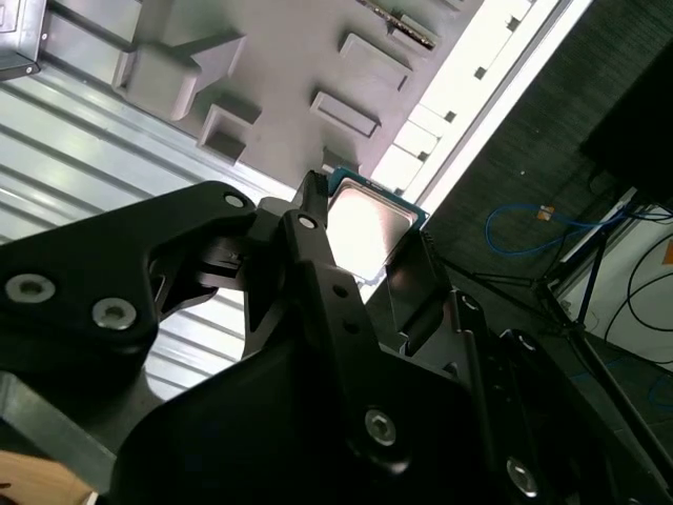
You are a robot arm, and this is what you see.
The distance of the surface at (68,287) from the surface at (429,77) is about 32.0cm.
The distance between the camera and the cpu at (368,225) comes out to 14.6cm.
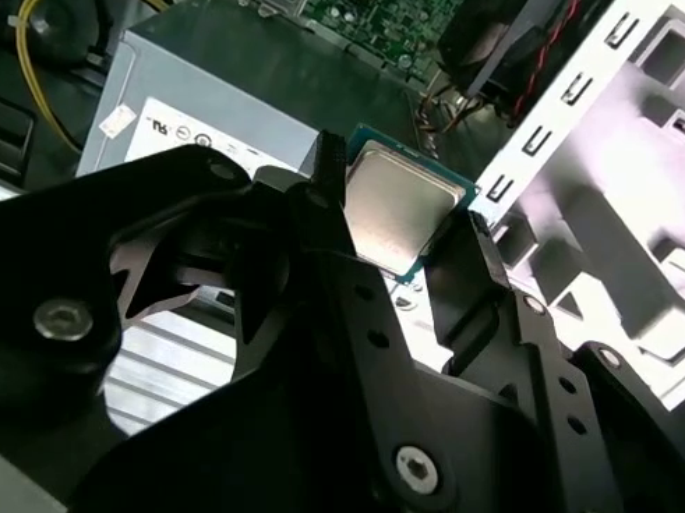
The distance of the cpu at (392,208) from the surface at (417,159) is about 1.6cm.
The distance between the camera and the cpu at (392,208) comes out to 15.1cm.
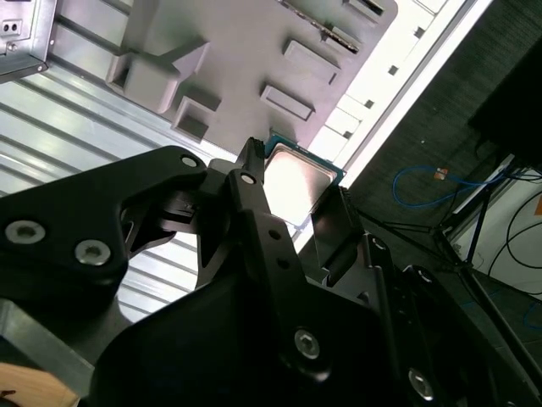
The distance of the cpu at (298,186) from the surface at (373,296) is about 7.6cm.
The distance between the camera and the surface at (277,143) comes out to 15.0cm.
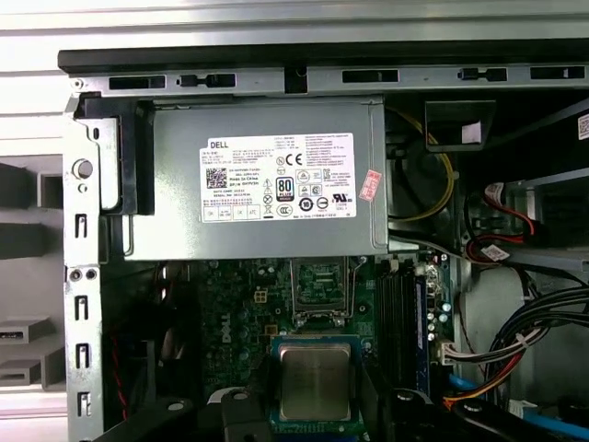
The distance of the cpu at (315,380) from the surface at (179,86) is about 14.7cm.
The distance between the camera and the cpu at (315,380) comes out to 15.0cm.
